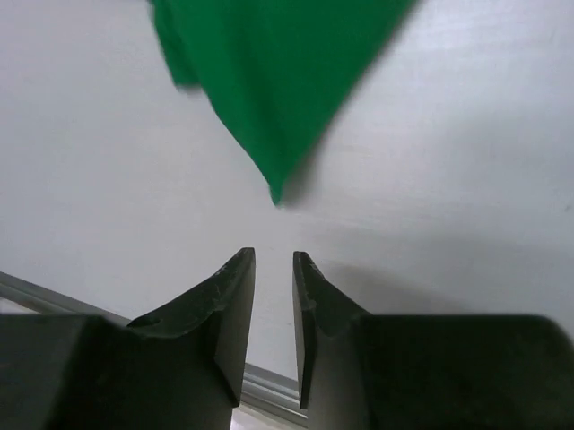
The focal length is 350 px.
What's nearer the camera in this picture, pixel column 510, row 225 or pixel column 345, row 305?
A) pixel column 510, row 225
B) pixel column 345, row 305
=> B)
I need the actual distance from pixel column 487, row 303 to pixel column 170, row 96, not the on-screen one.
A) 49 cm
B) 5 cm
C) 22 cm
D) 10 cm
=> C)
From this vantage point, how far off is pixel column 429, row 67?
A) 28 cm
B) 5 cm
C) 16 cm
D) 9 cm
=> C)
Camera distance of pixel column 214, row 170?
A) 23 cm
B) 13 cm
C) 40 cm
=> A)
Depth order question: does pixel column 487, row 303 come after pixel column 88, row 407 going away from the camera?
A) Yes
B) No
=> A)
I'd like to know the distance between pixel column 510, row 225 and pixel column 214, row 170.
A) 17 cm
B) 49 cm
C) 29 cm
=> A)
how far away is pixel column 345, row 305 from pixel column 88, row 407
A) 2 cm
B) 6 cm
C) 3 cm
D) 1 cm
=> B)
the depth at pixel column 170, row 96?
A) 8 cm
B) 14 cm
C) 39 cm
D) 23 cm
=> D)
